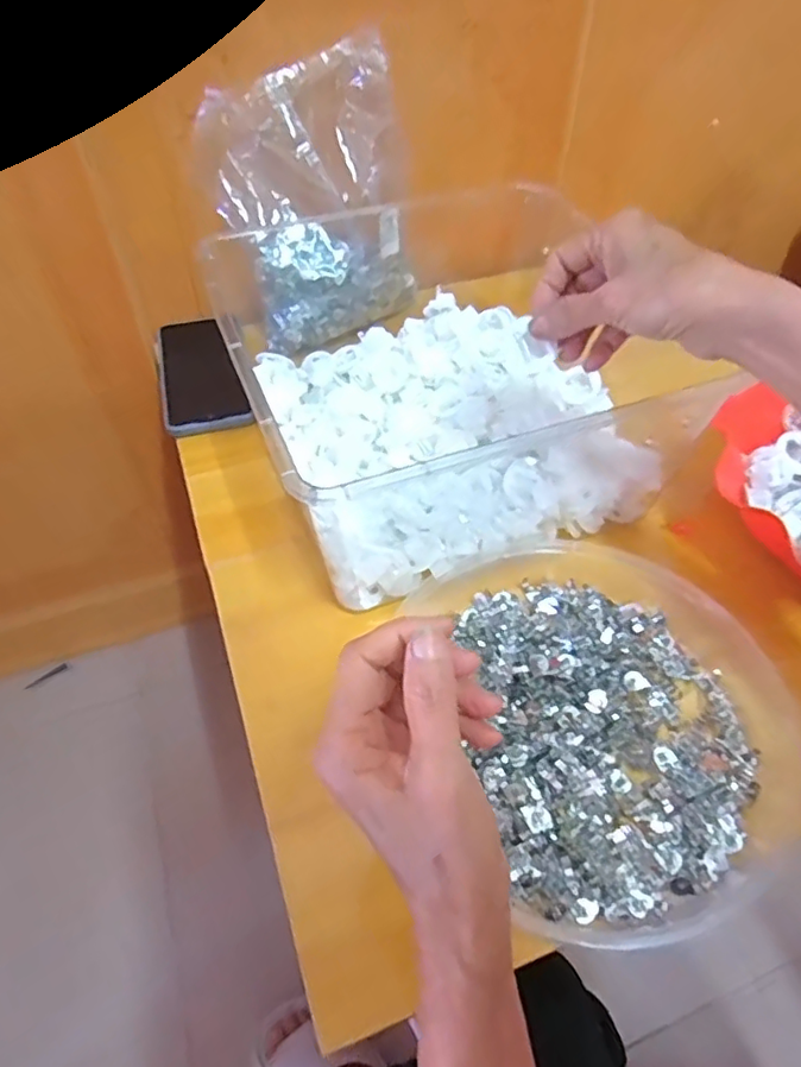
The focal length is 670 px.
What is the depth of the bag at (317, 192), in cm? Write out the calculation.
Endpoints: (284, 66), (317, 350)
Real span ≈ 24.9 cm
Apparent span = sqrt((317 - 284)^2 + (350 - 66)^2) = 286 px
Depth = focal length * real span / apparent span = 670 * 24.9 / 286 = 58.3 cm
